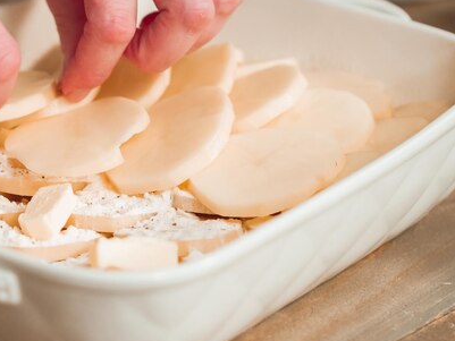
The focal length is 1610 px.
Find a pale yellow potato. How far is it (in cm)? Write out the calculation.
Location: (268, 171)
Opposite edges: (192, 193), (342, 151)
Size in the image = √((342 - 192)² + (193 - 151)²) = 156 px
True size ≈ 7.0 cm
Depth = focal length × true size / size in the image = 1610 × 7.0 / 156 = 72.2 cm
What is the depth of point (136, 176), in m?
0.746
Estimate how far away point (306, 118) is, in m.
0.800
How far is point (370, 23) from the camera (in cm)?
85.5
